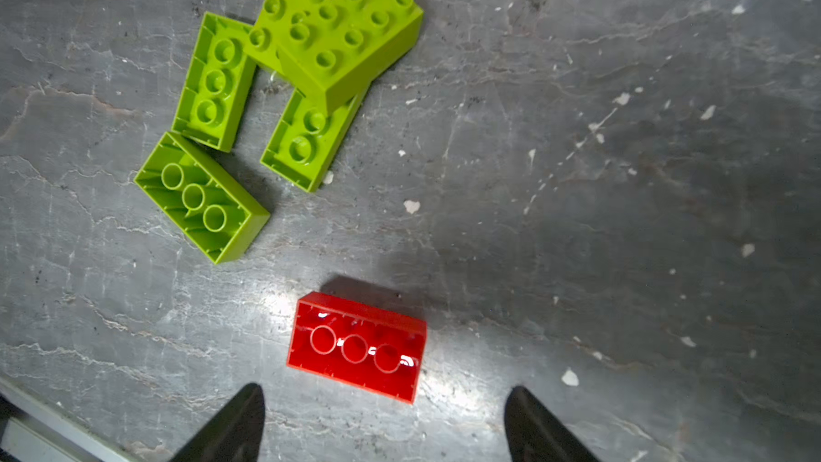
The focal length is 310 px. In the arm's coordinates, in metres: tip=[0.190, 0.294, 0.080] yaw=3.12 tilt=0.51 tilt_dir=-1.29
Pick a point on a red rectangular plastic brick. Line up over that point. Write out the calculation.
Red rectangular plastic brick: pixel (357, 344)
Going straight down, the gripper lands at: (399, 342)
Gap right in the image: about -0.021 m
Gap up in the image: about -0.003 m
Image right, in the arm's axes = (cos(yaw), sin(yaw)) = (cos(3.12), sin(3.12)) = (-1.000, 0.022)
Image up, in the arm's axes = (-sin(yaw), cos(yaw)) = (-0.022, -1.000)
Move = gap right * image right + gap up * image up = -0.021 * (-1.000, 0.022) + (-0.003) * (-0.022, -1.000) = (0.021, 0.003) m
Goal = tip + move = (0.190, 0.294) + (0.021, 0.003) = (0.211, 0.297) m
Length of the move = sqrt(0.021^2 + 0.003^2) = 0.021 m
Lined up before the move (within 0.02 m)? 0.021 >= 0.02, so no
